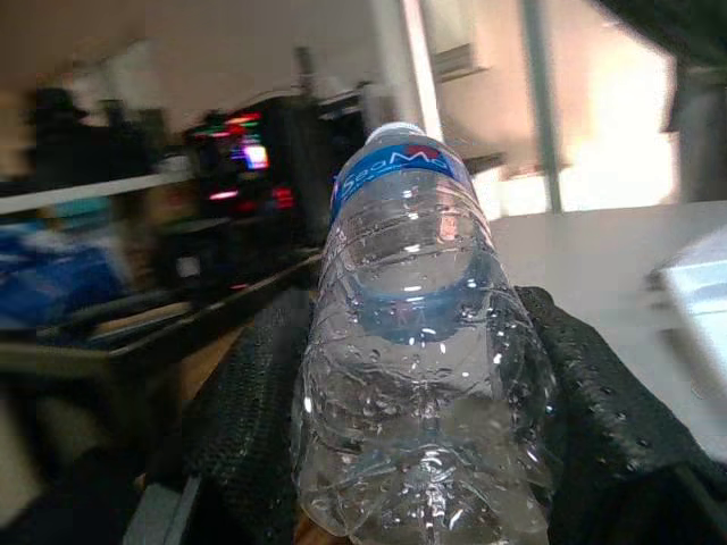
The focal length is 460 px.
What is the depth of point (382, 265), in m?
0.091
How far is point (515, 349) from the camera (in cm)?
7.2
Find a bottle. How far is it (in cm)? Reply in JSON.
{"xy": [425, 409], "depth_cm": 7.1}
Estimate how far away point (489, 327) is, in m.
0.074
